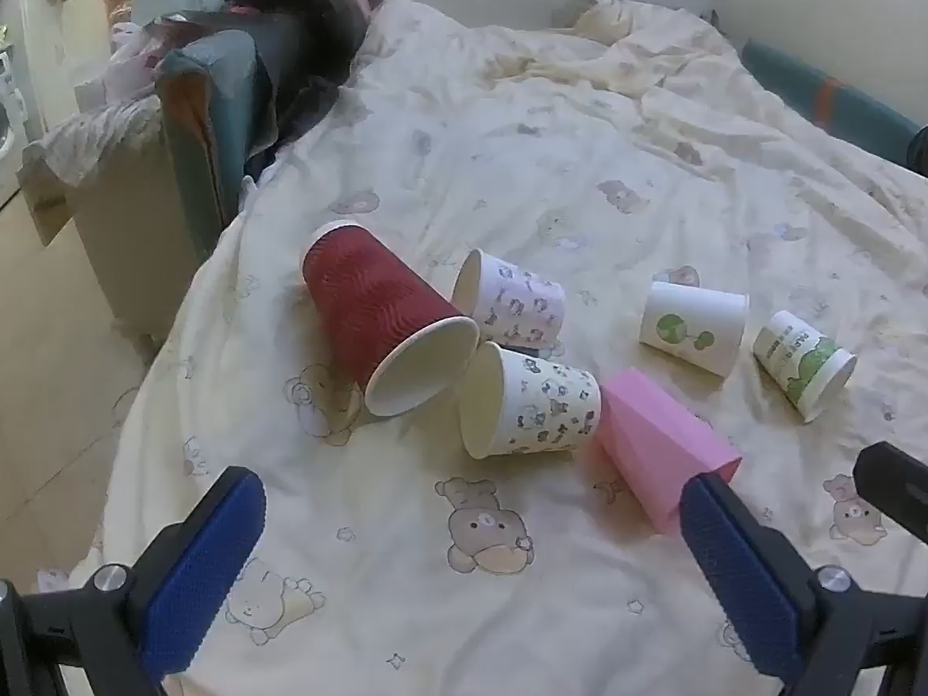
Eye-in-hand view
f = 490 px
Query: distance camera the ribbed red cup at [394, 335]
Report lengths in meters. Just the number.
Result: 0.279
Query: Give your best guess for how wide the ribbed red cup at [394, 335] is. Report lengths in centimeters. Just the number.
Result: 7.6
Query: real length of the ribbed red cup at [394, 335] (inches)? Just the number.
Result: 5.3
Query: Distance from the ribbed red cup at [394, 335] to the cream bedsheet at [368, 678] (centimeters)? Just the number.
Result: 18.7
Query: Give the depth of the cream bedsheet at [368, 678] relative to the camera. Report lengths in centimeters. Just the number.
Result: 18.3
